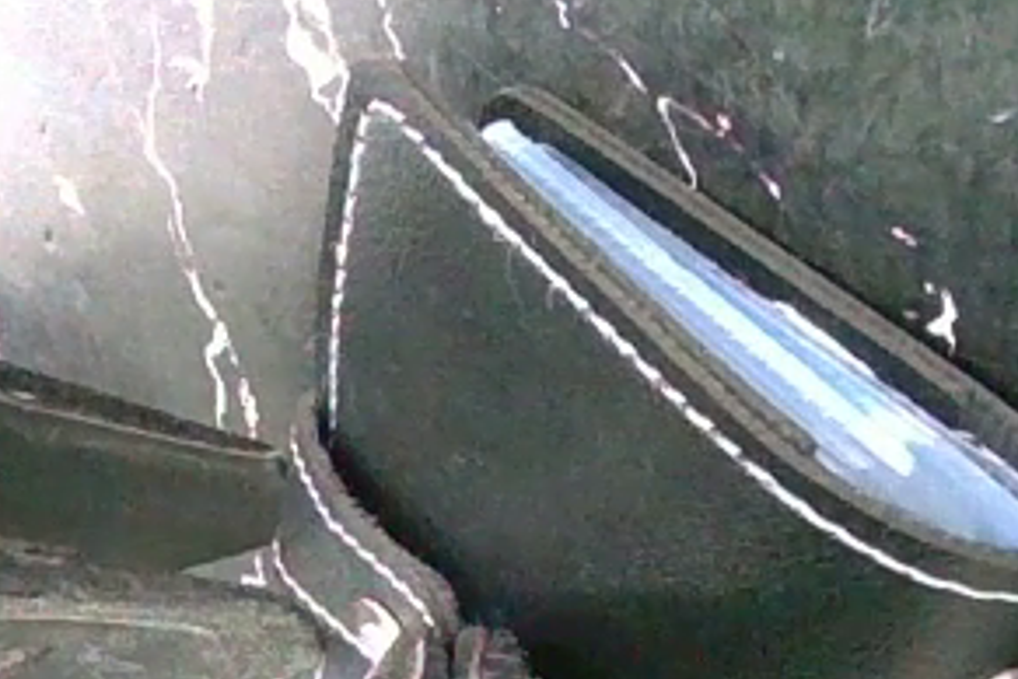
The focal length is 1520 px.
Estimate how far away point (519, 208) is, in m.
0.126
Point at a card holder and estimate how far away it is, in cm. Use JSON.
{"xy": [655, 467], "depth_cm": 12.3}
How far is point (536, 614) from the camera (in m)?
0.143
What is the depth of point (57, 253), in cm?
23.6
